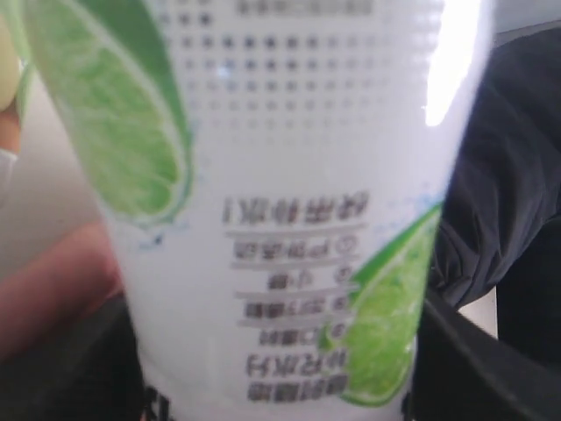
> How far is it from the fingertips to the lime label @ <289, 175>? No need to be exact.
7 centimetres
